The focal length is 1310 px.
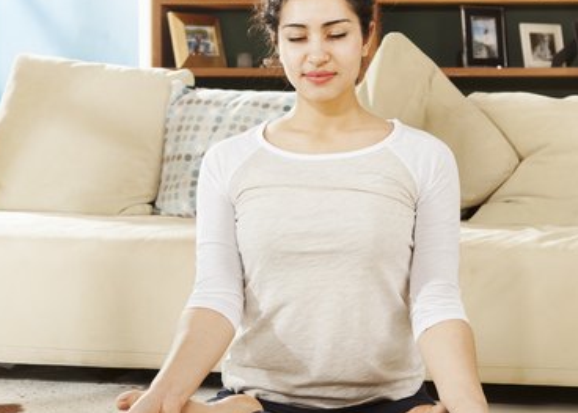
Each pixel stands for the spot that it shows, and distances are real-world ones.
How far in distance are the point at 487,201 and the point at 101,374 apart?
1.08 m

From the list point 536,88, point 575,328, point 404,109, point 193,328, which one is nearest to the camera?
point 193,328

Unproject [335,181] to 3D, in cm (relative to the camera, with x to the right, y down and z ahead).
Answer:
(7, -4, 195)

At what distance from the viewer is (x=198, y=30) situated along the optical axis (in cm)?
595

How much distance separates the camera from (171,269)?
2.99 meters

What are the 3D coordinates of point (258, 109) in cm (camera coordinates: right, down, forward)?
(-8, -26, 346)

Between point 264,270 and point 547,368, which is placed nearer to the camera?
point 264,270

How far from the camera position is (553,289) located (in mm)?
2829

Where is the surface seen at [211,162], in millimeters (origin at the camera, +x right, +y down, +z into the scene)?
(-121, -68, 2027)

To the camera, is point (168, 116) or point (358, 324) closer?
point (358, 324)

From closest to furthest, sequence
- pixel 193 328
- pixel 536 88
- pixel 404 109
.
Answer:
pixel 193 328 < pixel 404 109 < pixel 536 88

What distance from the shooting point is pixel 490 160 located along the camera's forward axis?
3329 millimetres

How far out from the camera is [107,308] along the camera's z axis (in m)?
3.03

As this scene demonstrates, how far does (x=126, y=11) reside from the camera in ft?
20.2

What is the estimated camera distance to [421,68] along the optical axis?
134 inches

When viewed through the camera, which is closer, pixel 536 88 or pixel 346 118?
pixel 346 118

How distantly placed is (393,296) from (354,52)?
37 centimetres

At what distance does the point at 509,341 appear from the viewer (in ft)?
9.35

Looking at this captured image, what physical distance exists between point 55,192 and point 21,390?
69 cm

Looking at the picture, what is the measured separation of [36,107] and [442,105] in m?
1.12

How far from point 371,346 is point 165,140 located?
68.2 inches

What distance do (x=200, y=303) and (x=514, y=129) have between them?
5.60ft

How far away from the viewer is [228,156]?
2.02m
